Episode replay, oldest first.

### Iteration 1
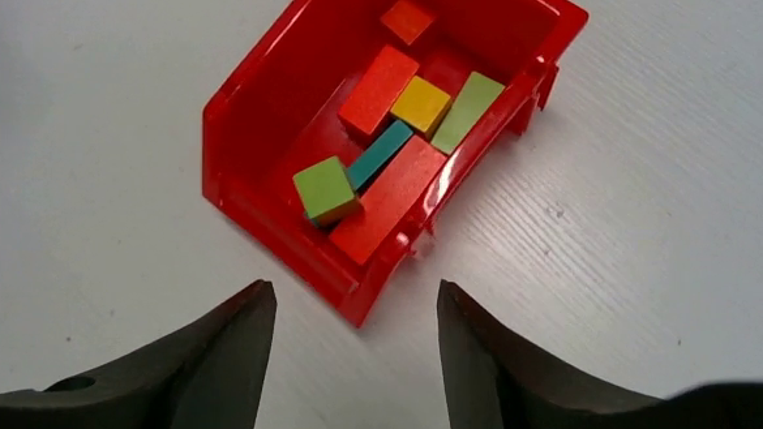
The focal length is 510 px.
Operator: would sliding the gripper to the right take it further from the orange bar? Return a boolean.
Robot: false
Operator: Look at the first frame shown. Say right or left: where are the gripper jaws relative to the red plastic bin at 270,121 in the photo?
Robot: right
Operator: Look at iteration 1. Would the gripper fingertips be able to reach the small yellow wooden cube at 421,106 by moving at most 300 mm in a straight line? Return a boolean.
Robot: true

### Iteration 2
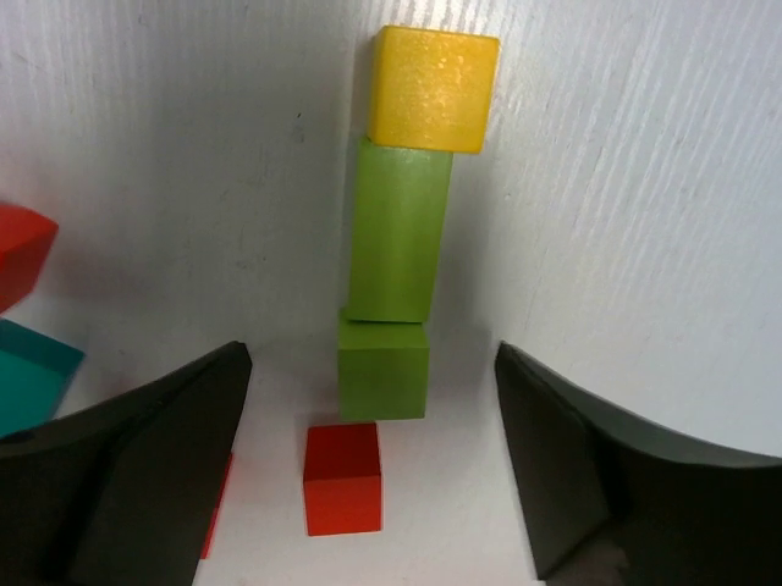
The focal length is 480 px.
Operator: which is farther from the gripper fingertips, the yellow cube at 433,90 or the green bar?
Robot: the yellow cube
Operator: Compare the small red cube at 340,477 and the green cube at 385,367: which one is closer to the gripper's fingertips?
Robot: the green cube
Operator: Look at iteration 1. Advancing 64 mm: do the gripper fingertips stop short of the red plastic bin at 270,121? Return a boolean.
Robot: true
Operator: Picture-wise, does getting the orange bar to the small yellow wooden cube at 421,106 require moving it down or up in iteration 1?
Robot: up
